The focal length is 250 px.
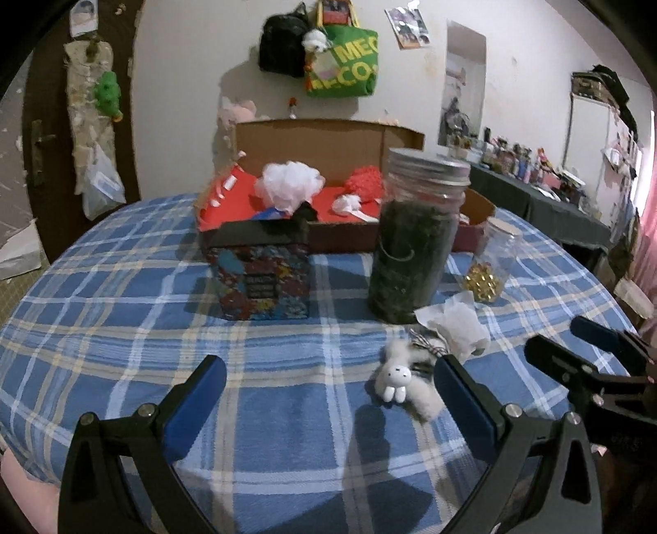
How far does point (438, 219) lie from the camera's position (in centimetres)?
14.2

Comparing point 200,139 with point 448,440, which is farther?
point 200,139

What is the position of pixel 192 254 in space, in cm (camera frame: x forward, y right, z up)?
(26.1, -15.9, 3.6)

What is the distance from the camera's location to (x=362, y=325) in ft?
0.621

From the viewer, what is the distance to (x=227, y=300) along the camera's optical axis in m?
0.176

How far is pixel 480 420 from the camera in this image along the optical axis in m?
0.063

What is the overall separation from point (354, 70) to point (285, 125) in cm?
76.6

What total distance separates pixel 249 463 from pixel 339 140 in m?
0.492

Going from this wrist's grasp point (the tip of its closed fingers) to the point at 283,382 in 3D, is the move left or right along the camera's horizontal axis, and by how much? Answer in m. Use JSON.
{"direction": "left", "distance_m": 0.028}

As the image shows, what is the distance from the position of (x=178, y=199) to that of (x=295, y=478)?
0.524m

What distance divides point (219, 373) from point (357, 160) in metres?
0.465

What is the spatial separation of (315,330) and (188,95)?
1433mm

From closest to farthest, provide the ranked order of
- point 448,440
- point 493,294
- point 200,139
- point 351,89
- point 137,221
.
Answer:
point 448,440, point 493,294, point 137,221, point 351,89, point 200,139

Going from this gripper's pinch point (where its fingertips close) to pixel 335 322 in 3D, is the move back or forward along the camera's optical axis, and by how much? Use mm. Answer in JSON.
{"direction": "forward", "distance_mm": 63}

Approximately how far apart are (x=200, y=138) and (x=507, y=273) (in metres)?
1.425

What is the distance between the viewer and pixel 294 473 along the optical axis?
10.1 cm

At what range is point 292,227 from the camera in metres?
0.174

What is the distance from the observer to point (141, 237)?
11.64 inches

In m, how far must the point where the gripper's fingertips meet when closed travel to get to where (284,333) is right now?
0.057

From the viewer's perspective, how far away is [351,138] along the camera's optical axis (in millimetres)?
422

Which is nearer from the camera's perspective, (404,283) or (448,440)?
(448,440)

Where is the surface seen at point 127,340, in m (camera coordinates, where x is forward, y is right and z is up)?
(0.153, -0.164, -0.045)

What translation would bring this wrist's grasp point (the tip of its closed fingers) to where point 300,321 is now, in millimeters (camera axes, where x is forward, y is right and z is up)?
(62, -22, 7)

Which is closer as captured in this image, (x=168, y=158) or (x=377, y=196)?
(x=377, y=196)

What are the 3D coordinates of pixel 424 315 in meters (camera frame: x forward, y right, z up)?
(0.181, 0.072, -0.023)

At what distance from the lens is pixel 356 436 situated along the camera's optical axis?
0.121 m

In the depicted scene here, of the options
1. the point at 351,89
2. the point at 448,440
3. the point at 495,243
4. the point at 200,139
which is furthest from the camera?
the point at 200,139
